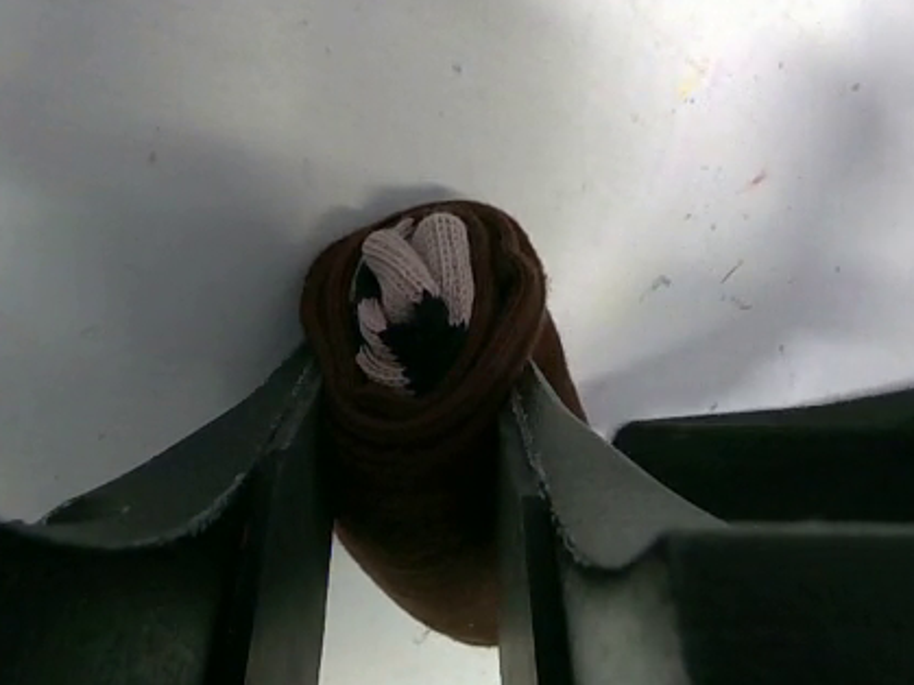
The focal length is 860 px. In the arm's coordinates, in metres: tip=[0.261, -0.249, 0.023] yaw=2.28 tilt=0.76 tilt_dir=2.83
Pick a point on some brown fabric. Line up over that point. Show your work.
Brown fabric: at (409, 461)
Going straight down, the gripper lands at: (369, 316)
Offset right in the picture ≈ -0.018 m (measured parallel to the ground, though from here the point appears right of the landing spot)
Offset up in the picture ≈ 0.002 m
Picture right, in the arm's axes = (cos(yaw), sin(yaw)) = (cos(2.28), sin(2.28)) = (-0.651, 0.759)
Picture up, in the arm's axes = (-sin(yaw), cos(yaw)) = (-0.759, -0.651)
Move = offset right * picture right + offset up * picture up = -0.018 * (-0.651, 0.759) + 0.002 * (-0.759, -0.651) = (0.010, -0.015) m
New position = tip + move = (0.261, -0.249) + (0.010, -0.015) = (0.271, -0.264) m
Distance to move = sqrt(0.010^2 + (-0.015)^2) = 0.018 m
Lined up before moving (within 0.02 m)? 0.018 < 0.02, so yes
